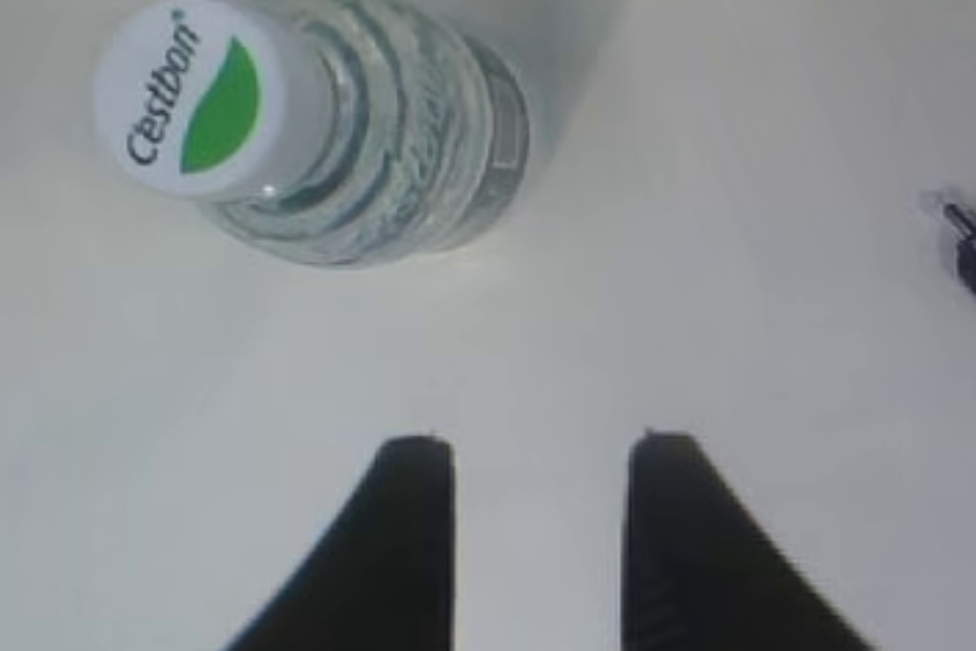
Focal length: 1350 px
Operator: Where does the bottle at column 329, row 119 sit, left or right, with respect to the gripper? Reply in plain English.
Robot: Compared with the jaws, the bottle at column 329, row 119 is off to the left.
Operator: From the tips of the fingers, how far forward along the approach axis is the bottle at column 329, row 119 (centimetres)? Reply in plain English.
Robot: The fingertips would draw level with the bottle at column 329, row 119 after a forward move of 10.6 cm.
